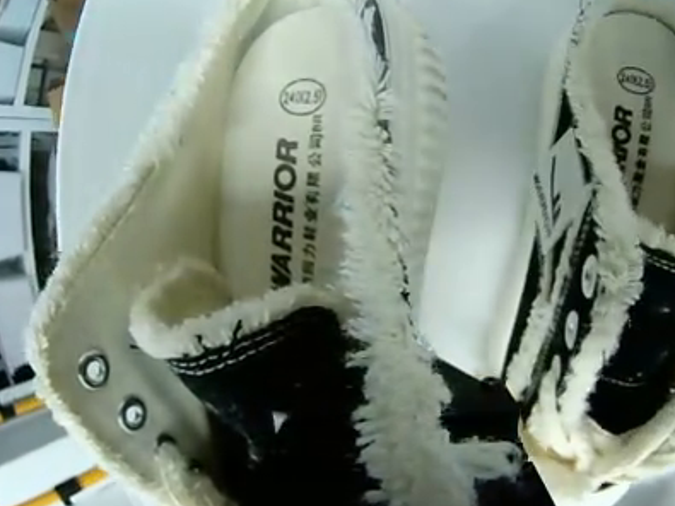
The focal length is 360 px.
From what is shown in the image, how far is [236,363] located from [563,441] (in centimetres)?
10.6

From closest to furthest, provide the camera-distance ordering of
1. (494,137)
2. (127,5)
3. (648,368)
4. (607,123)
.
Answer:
(648,368), (607,123), (494,137), (127,5)

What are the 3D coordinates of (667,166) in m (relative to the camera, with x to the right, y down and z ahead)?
(0.135, -0.033, 0.100)

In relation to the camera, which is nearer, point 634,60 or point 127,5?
point 634,60

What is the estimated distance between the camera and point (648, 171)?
106 millimetres

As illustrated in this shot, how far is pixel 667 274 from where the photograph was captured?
0.071 metres

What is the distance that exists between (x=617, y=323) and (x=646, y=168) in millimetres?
91

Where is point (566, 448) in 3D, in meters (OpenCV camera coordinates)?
(0.075, 0.071, 0.093)

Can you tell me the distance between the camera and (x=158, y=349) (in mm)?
78

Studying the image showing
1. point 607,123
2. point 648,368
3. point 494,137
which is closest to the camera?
point 648,368

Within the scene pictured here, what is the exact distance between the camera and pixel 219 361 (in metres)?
0.074

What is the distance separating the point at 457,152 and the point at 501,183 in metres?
0.027

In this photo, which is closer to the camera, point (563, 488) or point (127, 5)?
point (563, 488)

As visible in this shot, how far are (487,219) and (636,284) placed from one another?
0.109 metres

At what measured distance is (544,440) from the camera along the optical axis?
99mm

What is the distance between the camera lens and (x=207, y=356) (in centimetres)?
7.4

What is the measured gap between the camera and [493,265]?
0.548 feet

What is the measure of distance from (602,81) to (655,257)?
0.083 m

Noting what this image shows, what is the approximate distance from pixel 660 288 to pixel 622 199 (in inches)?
1.39

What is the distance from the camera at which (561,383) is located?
85 millimetres

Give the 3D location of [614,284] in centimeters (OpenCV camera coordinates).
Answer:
(6.0, 0.9, 6.3)

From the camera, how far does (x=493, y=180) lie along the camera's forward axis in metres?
0.161
